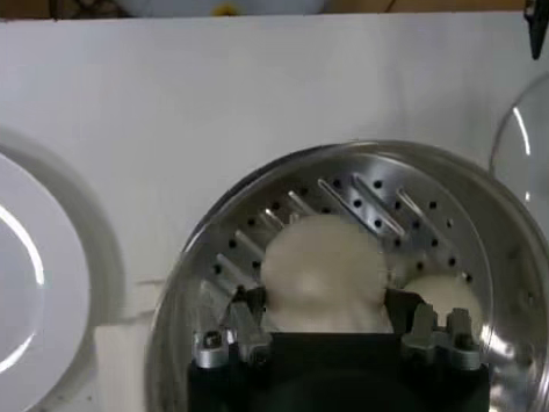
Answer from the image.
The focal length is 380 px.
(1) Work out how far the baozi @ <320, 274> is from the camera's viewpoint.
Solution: Depth: 216 mm.
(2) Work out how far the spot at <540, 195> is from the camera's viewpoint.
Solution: Depth: 486 mm.
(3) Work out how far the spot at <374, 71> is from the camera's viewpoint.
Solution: Depth: 446 mm.
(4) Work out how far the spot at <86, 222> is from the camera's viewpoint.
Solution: Depth: 425 mm.
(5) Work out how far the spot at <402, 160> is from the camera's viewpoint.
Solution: Depth: 299 mm.
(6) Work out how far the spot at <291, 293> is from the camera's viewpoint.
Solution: Depth: 217 mm.
